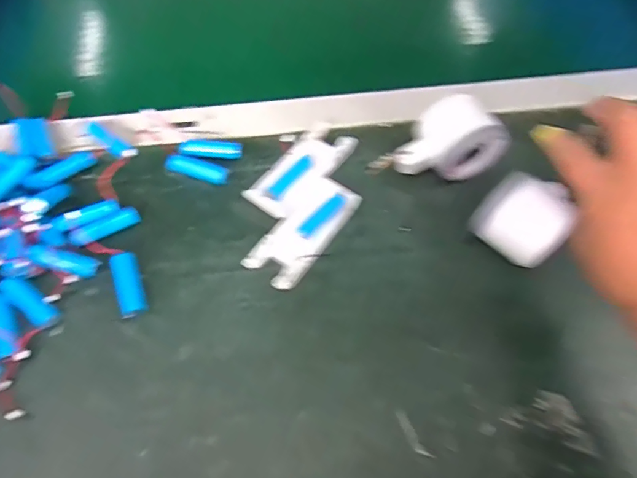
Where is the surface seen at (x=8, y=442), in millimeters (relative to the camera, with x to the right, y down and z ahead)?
(-209, 137, 292)

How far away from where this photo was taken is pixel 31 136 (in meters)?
0.393

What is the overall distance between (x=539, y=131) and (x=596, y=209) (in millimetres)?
77

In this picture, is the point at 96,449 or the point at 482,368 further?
the point at 482,368

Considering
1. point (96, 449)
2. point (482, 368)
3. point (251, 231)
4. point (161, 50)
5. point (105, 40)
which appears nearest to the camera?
point (96, 449)

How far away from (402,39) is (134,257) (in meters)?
0.738

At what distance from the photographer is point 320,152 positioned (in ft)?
1.359

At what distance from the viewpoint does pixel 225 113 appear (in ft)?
1.432

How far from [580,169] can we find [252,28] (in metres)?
0.627

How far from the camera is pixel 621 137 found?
311mm

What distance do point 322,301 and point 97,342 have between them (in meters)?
0.170

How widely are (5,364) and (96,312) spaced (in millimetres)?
68

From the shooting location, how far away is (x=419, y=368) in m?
0.335

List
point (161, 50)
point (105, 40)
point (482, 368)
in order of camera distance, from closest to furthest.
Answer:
point (482, 368) → point (105, 40) → point (161, 50)

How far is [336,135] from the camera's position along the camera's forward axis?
0.428 meters

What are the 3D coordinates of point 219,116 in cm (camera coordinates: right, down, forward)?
(-9.6, -11.9, 43.5)

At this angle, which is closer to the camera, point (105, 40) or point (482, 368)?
point (482, 368)

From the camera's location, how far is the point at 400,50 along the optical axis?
2.959 feet

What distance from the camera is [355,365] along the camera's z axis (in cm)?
33.5

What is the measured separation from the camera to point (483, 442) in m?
0.316

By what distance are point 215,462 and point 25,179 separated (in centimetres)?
27.7

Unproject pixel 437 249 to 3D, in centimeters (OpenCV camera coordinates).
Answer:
(9.7, 0.8, 38.1)

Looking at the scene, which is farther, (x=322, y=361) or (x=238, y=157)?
(x=238, y=157)
